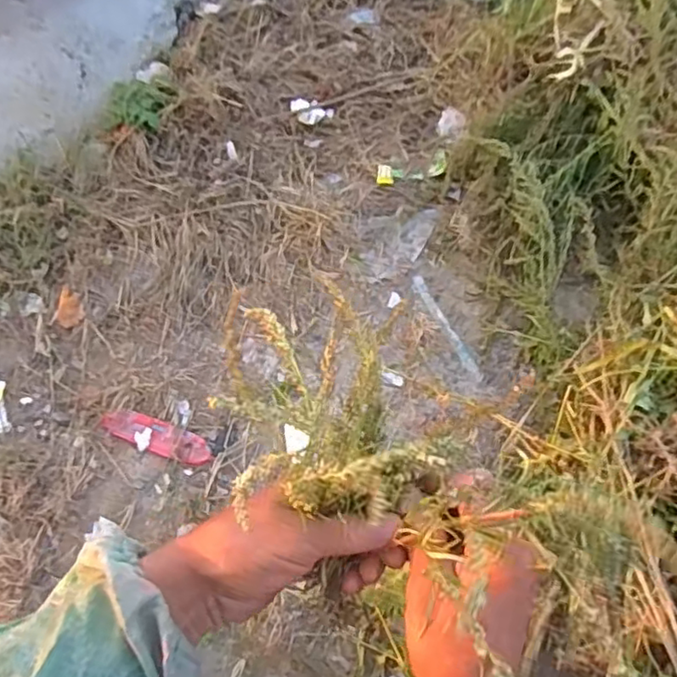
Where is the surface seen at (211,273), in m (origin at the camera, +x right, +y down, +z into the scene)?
(-0.229, -0.110, 1.115)

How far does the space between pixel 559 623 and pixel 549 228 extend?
0.622 meters

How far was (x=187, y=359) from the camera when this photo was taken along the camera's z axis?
1.034 meters

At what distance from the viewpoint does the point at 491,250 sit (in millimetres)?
1187

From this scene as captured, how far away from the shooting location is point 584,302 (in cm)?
116.3

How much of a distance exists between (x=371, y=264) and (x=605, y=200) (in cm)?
45.2

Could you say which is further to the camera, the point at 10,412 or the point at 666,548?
the point at 10,412

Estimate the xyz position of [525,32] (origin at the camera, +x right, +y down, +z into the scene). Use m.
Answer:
(0.349, -0.577, 1.336)

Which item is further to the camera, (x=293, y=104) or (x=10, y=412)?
(x=293, y=104)

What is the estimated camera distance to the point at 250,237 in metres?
1.149

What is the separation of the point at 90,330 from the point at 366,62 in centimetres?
77.1

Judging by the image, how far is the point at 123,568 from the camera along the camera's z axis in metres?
0.317

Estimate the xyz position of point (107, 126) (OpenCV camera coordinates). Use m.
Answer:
(-0.422, -0.377, 1.148)

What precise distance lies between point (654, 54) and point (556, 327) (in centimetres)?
52.8

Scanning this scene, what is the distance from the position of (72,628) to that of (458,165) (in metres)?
1.133

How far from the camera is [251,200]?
3.857 ft

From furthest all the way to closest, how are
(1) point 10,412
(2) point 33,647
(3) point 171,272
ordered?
(3) point 171,272 > (1) point 10,412 > (2) point 33,647

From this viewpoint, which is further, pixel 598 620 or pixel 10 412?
pixel 10 412

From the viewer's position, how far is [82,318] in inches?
41.10

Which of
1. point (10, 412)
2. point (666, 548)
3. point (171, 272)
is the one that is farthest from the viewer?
point (171, 272)

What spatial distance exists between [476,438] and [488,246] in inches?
14.40

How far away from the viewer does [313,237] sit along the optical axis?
1149mm

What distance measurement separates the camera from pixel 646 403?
867 mm
